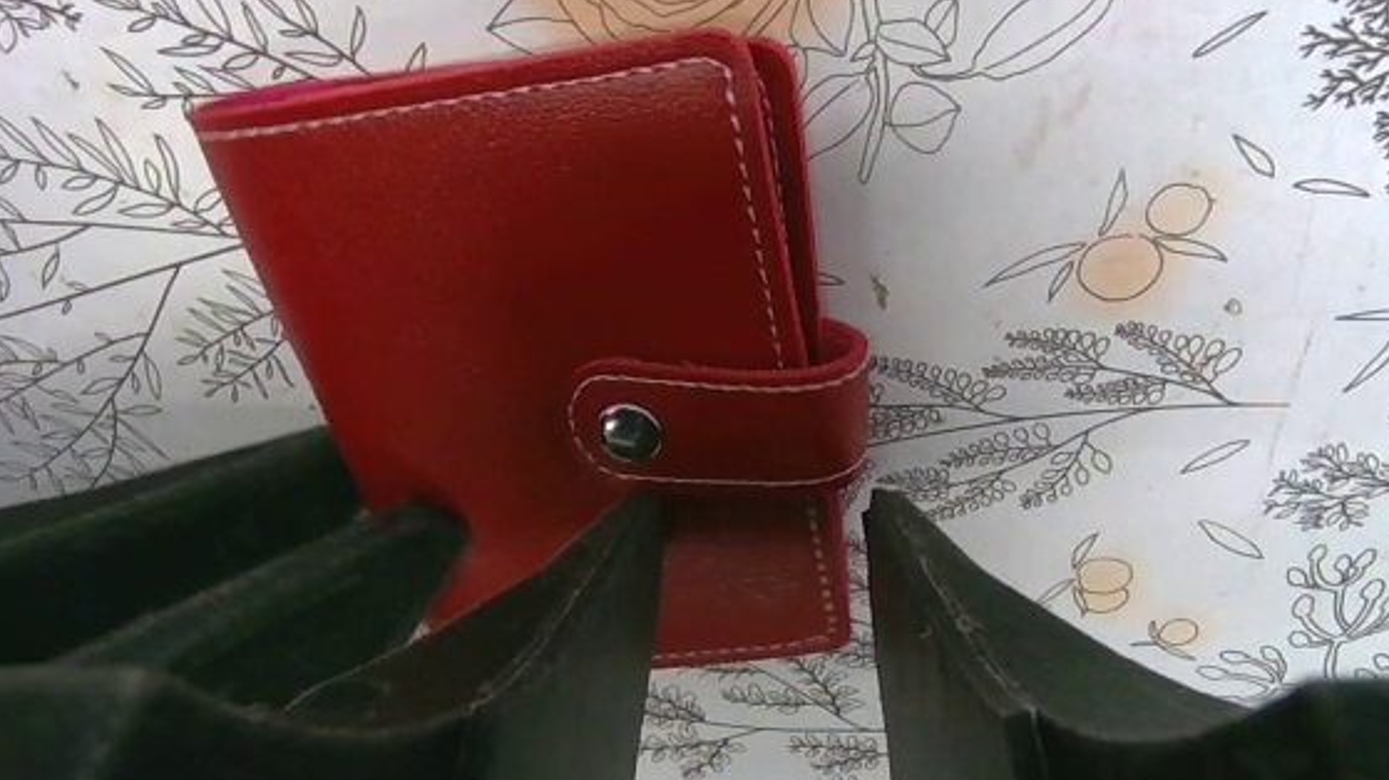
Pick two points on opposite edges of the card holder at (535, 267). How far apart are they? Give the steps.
Actual size ≈ 7.9 cm
Edges: (319, 398), (854, 327)
Size in the image = sqrt((854 - 319)^2 + (398 - 327)^2) = 540 px
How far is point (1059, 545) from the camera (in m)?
0.167
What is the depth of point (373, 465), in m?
0.149
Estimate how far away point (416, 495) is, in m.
0.151
